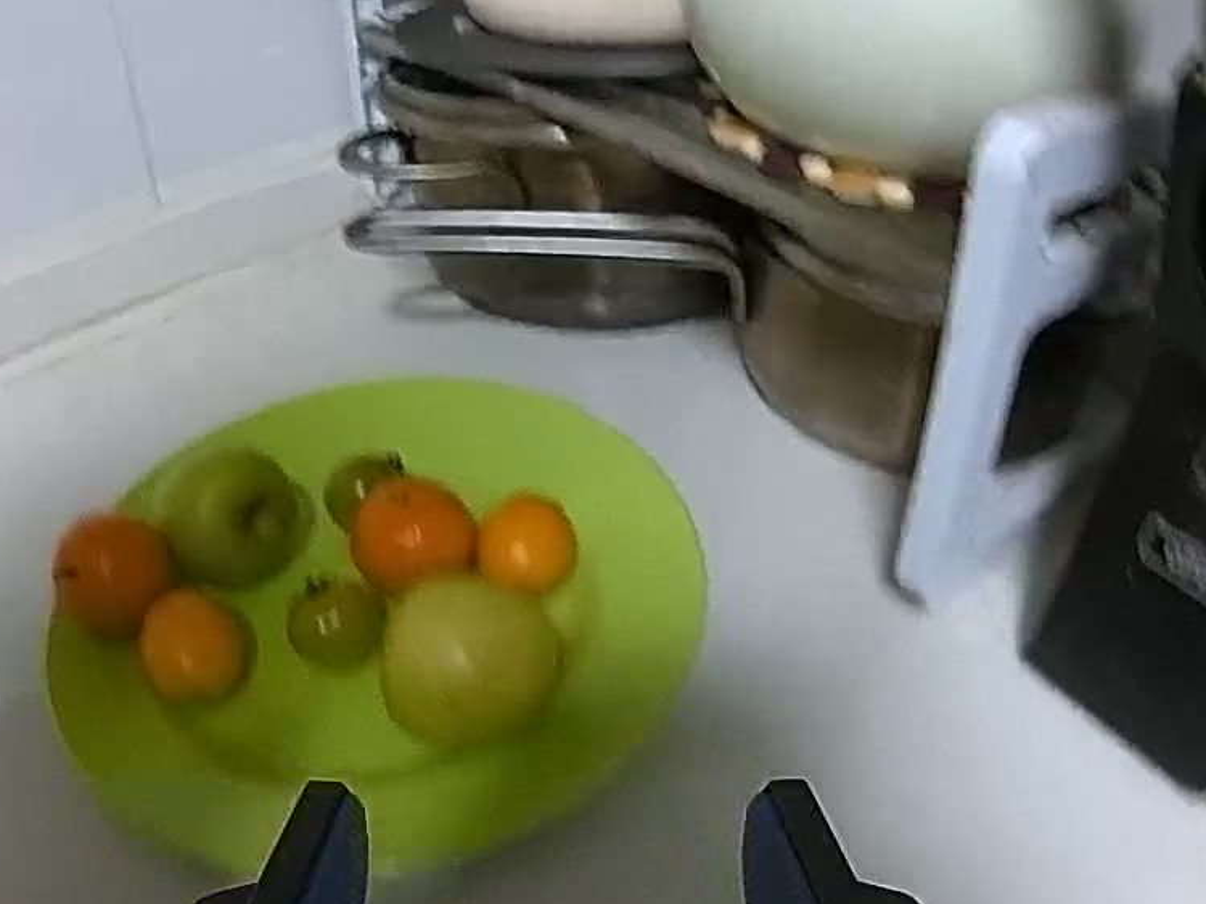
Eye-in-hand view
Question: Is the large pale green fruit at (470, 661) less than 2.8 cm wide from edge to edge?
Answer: no

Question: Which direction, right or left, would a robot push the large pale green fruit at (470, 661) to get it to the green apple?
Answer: left

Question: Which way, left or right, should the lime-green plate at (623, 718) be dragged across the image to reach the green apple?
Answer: left

